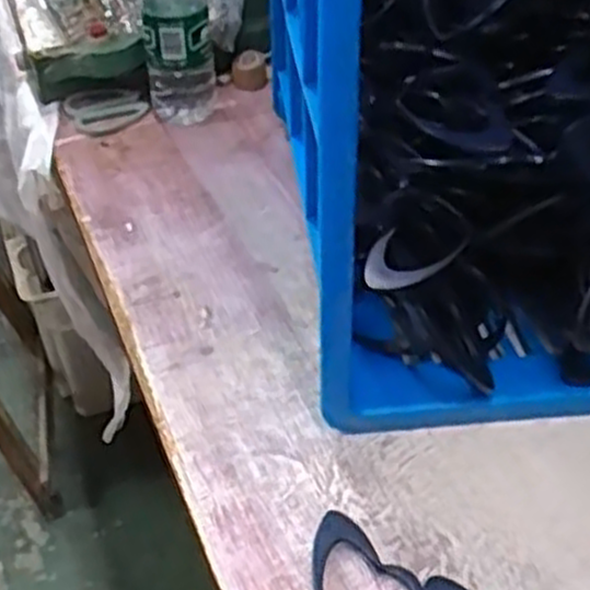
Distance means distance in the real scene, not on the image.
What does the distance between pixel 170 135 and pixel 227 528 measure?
0.437 metres

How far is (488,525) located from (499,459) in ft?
0.157

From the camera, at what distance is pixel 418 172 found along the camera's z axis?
552 mm

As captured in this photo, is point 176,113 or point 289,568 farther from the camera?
point 176,113

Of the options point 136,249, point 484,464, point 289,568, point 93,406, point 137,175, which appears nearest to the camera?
point 289,568

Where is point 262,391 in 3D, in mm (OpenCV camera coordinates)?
(-23, 65, 593)

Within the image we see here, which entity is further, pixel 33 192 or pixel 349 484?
pixel 33 192

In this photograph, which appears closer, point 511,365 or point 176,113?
point 511,365

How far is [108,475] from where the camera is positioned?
140.9 centimetres

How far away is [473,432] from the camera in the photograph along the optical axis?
1.873 ft

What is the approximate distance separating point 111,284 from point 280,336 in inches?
5.74

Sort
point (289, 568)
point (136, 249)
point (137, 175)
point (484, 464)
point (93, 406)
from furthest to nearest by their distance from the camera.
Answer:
point (93, 406), point (137, 175), point (136, 249), point (484, 464), point (289, 568)

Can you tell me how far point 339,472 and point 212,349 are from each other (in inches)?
5.35

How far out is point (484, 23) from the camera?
1.579ft

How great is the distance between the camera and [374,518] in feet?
1.705

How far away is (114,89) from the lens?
2.846ft

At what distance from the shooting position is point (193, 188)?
77.1 centimetres

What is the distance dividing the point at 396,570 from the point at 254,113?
50.8cm

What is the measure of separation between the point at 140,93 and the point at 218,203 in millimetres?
191

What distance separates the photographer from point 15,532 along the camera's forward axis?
138.0cm

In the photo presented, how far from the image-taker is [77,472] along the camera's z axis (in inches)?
56.15

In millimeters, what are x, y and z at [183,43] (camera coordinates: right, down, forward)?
(-103, -232, 778)

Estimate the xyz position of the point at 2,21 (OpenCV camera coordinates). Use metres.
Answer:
(-0.372, -0.348, 1.060)
